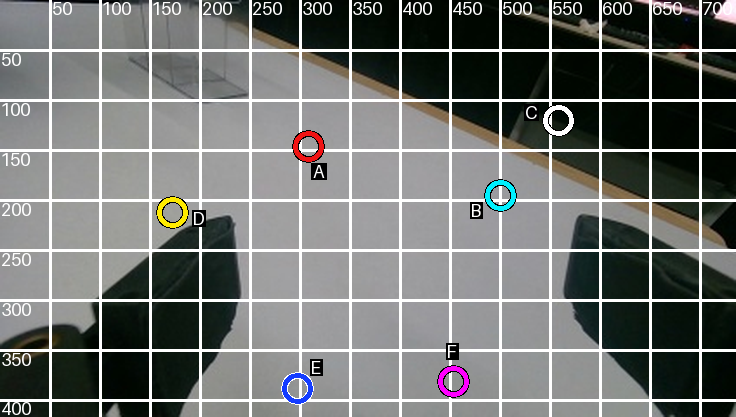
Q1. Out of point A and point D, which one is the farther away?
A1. point A

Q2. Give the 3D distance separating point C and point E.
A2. about 1702 mm

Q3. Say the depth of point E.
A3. about 153 mm

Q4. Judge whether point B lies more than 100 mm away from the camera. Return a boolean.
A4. true

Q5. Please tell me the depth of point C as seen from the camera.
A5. about 1573 mm

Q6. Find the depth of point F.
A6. about 171 mm

